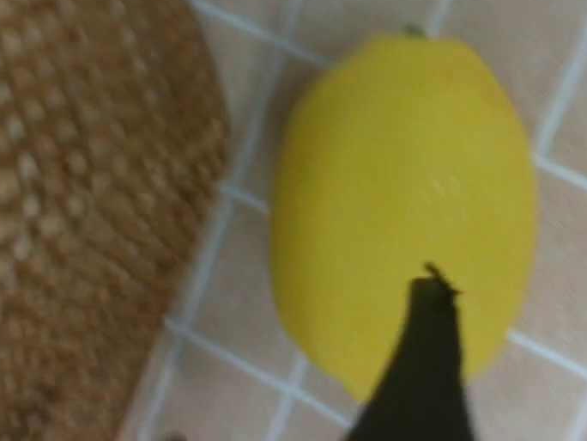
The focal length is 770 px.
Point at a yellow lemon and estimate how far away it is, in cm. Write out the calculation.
Location: (404, 201)
Edges: (270, 217), (536, 217)
Apparent span = 536 − 270 = 266 px
Real span ≈ 6.2 cm
Depth = focal length × real span ÷ apparent span = 770 × 6.2 ÷ 266 = 17.9 cm
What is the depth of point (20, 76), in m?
0.14
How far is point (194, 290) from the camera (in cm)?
23.8
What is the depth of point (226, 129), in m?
0.22
